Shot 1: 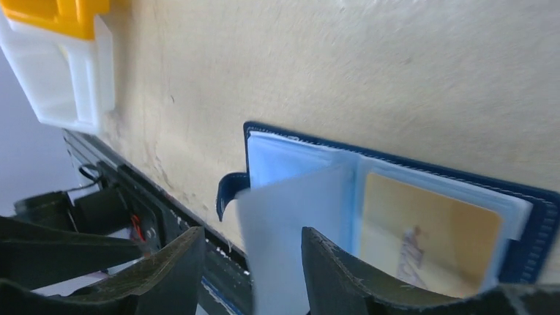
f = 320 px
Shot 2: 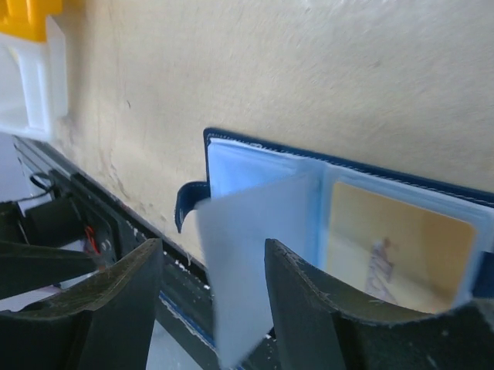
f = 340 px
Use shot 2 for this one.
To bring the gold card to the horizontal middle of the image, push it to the left.
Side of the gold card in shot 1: right.
